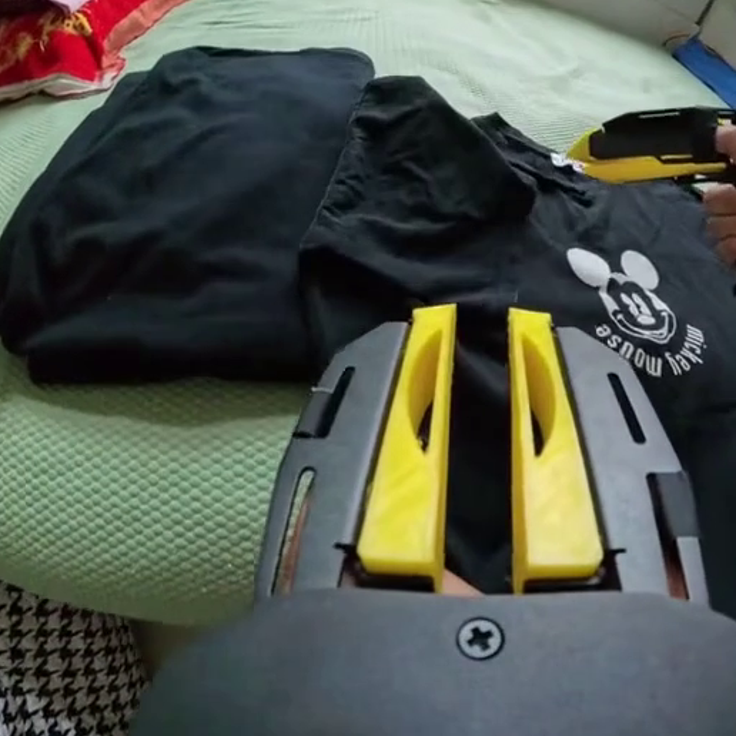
Could you estimate how far the point at <568, 221> is from the camera?
39.8 cm
As seen in the photo, which lies farther from the camera: the point at <669, 405> or the point at <648, 62>?
The point at <648, 62>
The point at <632, 63> — depth?
85.2 cm
